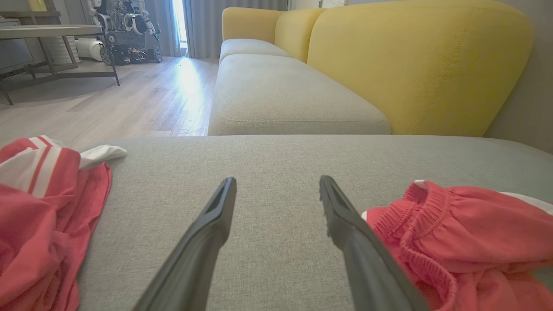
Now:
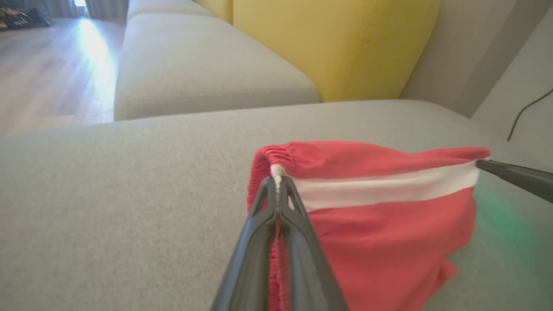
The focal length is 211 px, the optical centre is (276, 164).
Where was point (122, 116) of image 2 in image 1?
[217, 133]
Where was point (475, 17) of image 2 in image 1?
out of view
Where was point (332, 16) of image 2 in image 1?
[410, 54]
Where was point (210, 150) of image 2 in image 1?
[295, 164]
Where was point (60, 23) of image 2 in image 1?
[167, 61]
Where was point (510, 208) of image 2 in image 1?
out of view
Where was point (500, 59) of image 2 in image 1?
out of view
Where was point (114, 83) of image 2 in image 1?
[202, 109]
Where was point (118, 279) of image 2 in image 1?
[225, 250]
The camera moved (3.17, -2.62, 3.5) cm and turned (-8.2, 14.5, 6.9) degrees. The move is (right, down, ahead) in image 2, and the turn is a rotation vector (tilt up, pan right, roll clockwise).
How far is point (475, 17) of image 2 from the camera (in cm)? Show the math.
Same point in image 1: out of view, so can't triangulate
Estimated depth ≈ 55.0 cm
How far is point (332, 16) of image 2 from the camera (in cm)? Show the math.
Same point in image 1: (410, 54)
Lens distortion: small
Without the rotation = (410, 54) rotated by (8.2, -14.5, -6.9) degrees = (338, 15)
Shift in x = 338 − 332 = 6 px, too small to triangulate
Estimated depth ≈ 62.0 cm
